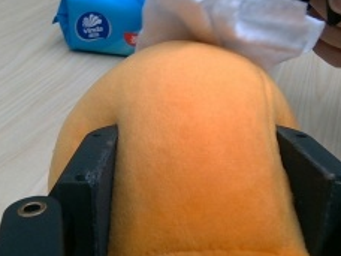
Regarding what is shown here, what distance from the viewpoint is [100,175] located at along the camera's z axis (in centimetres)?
7.4

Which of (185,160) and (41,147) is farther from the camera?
(41,147)

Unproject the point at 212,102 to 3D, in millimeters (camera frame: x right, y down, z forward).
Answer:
(12, -7, 88)

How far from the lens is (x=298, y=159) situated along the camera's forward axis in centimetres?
8.4

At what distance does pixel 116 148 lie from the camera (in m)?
0.091

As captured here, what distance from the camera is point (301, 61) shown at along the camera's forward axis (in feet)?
1.140

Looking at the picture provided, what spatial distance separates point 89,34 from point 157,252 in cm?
28.2

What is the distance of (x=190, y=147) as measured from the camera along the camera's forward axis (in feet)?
0.272

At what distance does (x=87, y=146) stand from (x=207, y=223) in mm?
36

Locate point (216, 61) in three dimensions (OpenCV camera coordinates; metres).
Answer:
(0.014, -0.020, 0.097)

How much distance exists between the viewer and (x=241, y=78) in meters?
0.095

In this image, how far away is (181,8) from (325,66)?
0.905 ft

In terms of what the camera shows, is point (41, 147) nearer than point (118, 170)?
No

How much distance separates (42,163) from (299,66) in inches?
10.53

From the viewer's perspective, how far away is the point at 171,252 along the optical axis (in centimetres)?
7.3

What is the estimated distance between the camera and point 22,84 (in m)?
0.290

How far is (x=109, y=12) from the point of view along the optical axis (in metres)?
0.303

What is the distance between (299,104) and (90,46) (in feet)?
0.684

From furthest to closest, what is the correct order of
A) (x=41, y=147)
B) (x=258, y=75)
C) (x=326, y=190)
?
(x=41, y=147) → (x=258, y=75) → (x=326, y=190)

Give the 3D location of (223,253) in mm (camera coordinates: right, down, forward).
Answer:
(12, 27, 71)

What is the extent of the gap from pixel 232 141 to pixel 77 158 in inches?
1.55

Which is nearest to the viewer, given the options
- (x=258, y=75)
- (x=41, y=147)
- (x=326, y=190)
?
(x=326, y=190)

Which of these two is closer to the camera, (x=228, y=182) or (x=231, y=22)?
(x=228, y=182)
